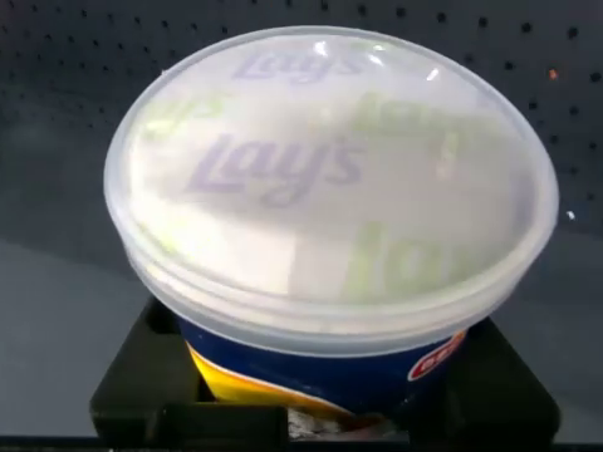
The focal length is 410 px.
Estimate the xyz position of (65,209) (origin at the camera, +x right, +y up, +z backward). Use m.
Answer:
(-0.220, 0.016, -0.372)

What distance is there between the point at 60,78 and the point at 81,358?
28.8cm

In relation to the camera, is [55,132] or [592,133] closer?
[592,133]

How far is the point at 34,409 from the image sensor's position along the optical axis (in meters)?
0.257

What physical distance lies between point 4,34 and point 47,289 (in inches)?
10.45

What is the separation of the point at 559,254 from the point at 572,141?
0.095 m

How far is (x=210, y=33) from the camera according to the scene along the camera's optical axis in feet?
1.090

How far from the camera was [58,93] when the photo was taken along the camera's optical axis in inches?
16.43

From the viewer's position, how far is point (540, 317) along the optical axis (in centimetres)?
32.0

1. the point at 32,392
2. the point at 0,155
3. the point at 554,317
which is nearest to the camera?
the point at 32,392

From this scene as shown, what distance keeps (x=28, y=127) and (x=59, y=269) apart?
223 mm

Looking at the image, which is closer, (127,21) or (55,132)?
(127,21)

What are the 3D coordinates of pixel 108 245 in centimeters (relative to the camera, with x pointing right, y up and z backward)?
(-16.6, -1.7, -34.6)

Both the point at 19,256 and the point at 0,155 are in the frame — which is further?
the point at 0,155

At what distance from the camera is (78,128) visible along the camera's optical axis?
442 millimetres

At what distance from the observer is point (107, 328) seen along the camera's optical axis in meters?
0.297

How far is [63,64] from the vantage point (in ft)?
1.286

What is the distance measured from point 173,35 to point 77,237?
193mm

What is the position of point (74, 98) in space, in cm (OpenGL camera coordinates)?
(-23.6, 13.3, -41.6)

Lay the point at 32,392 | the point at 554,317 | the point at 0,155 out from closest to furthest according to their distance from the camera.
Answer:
the point at 32,392
the point at 554,317
the point at 0,155

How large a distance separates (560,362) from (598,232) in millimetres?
132

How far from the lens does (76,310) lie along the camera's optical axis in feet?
1.001

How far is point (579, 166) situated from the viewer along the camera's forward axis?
0.332 meters
